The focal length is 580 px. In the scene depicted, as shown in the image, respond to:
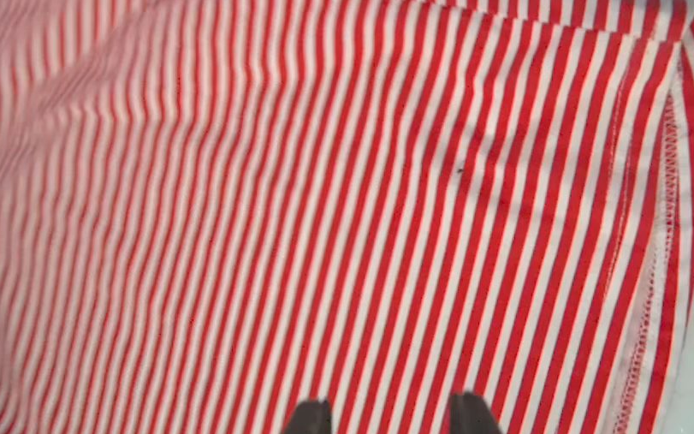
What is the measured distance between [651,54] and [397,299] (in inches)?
5.84

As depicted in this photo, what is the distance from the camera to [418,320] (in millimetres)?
274

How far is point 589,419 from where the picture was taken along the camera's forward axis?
253mm

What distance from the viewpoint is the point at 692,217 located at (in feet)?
0.74

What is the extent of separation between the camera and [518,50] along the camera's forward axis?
23.5cm

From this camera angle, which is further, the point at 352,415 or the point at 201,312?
the point at 201,312

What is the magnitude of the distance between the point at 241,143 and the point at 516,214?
143mm

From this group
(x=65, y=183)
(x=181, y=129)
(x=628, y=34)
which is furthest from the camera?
(x=65, y=183)

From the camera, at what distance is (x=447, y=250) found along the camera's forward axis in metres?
0.26

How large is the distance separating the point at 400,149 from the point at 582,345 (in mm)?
109

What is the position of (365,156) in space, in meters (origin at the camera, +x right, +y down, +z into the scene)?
(0.010, -0.028, 0.273)

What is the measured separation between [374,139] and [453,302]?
77 mm

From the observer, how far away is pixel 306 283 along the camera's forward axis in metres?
0.30

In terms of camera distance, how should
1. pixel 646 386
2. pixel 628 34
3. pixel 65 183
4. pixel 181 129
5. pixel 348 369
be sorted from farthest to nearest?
pixel 65 183 → pixel 181 129 → pixel 348 369 → pixel 646 386 → pixel 628 34

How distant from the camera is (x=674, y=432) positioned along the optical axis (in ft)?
0.80

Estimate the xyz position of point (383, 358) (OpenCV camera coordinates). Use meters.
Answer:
(0.018, 0.059, 0.284)

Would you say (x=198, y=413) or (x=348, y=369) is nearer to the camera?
(x=348, y=369)

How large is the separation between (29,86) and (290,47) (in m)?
0.18

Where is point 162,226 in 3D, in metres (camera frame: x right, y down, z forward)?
(-0.100, 0.002, 0.331)

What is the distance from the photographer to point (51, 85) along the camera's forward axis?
35.2cm

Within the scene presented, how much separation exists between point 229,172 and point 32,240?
14.7 cm

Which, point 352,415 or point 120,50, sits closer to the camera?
point 352,415

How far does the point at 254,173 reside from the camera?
301 mm
